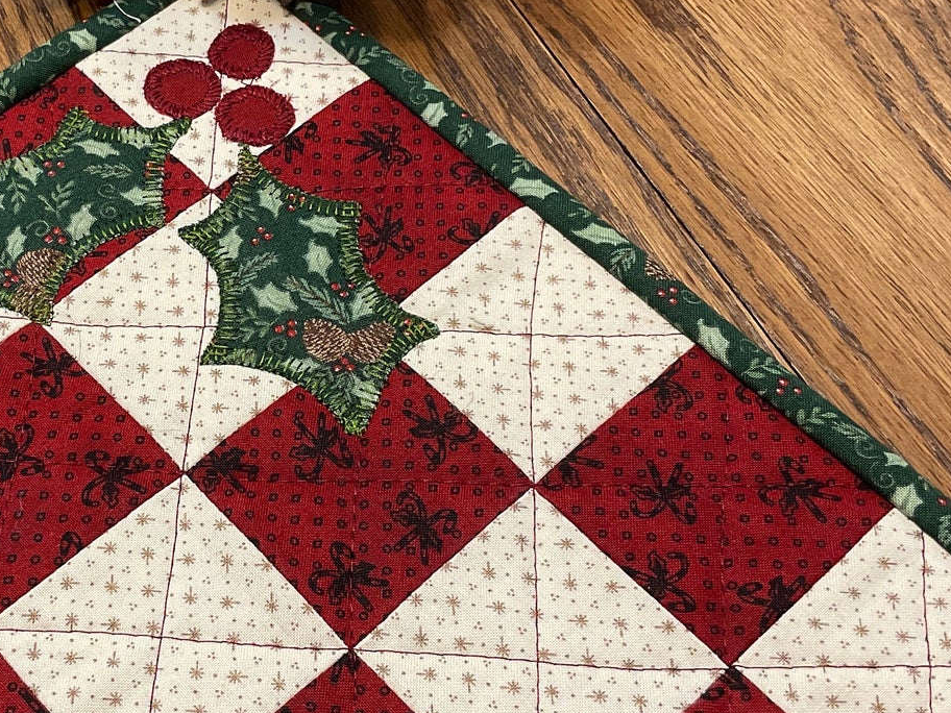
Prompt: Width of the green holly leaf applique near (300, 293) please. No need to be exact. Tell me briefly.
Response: Just about 5 cm.

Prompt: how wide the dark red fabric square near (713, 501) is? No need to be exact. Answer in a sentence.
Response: It measures about 7 cm.

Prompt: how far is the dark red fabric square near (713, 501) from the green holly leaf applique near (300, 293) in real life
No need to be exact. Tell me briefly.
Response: roughly 12 cm

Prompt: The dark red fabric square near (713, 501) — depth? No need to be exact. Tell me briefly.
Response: About 54 cm.

